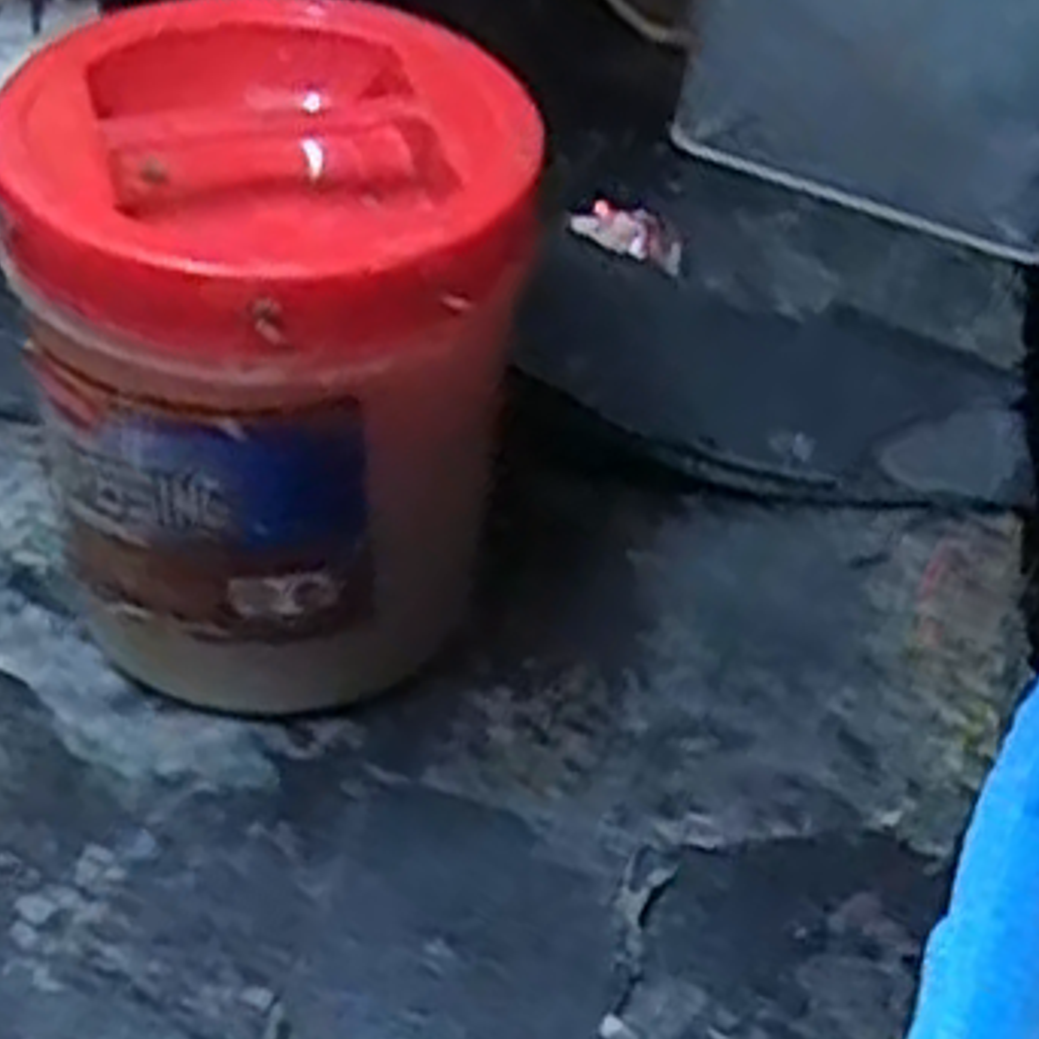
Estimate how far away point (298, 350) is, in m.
0.393
